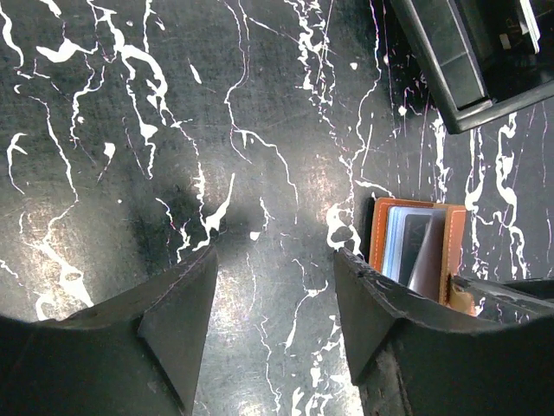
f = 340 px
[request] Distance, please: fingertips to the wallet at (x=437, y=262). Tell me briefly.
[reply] My estimate: 0.152 metres.
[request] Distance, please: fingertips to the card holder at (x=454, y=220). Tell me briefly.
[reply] My estimate: 0.157 metres.
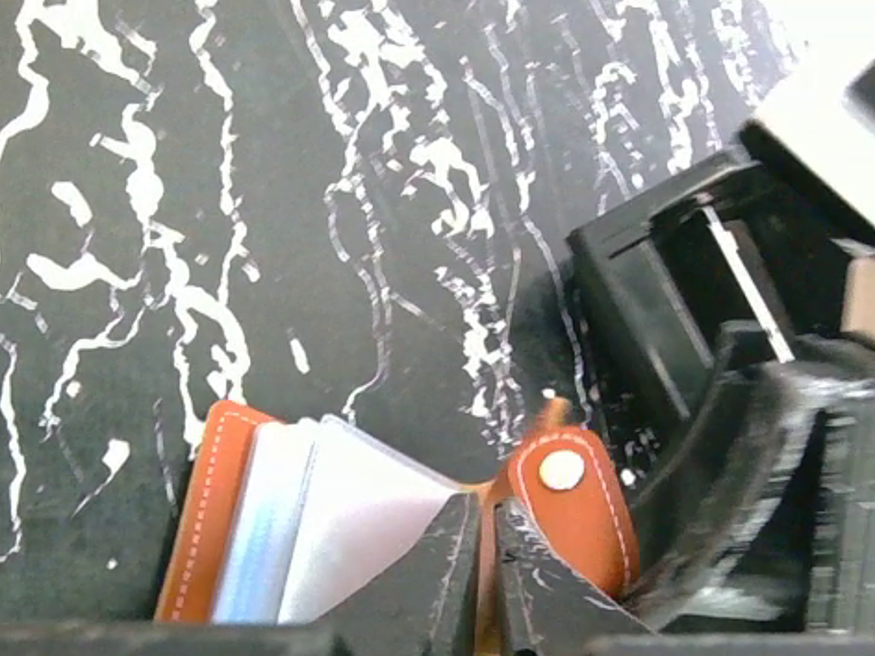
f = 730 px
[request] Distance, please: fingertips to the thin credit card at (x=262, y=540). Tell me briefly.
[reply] My estimate: 0.064 metres.
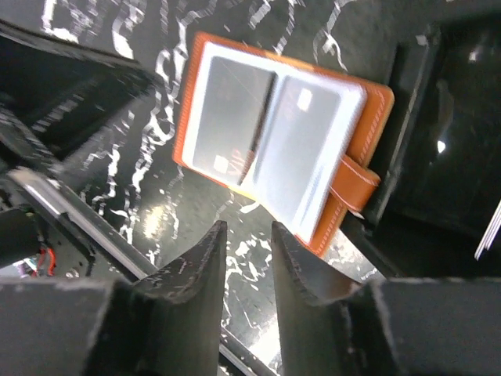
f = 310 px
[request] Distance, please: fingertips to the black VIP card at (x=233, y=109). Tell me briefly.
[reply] My estimate: 0.107 metres.
